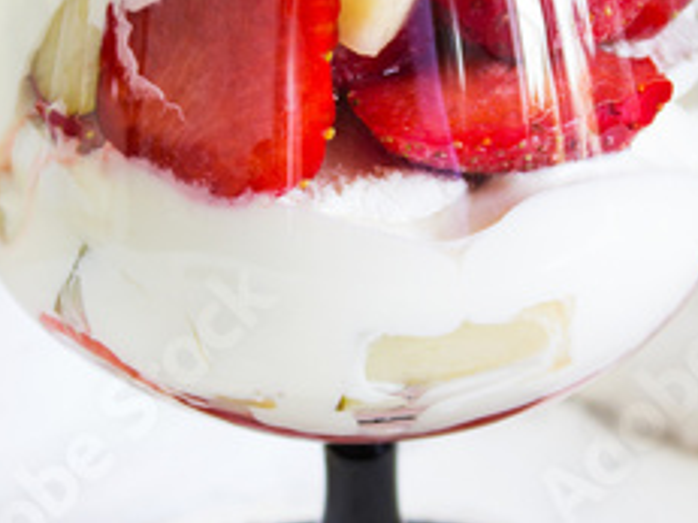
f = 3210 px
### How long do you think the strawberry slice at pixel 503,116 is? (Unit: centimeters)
3.4

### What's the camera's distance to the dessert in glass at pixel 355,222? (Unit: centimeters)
35.4

